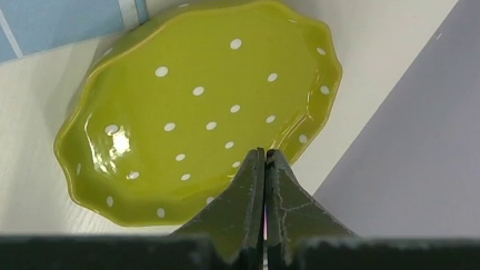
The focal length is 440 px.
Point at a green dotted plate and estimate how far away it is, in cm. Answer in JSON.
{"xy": [212, 81], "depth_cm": 27.6}
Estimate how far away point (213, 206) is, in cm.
9.4
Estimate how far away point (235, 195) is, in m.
0.101
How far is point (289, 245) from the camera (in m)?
0.071
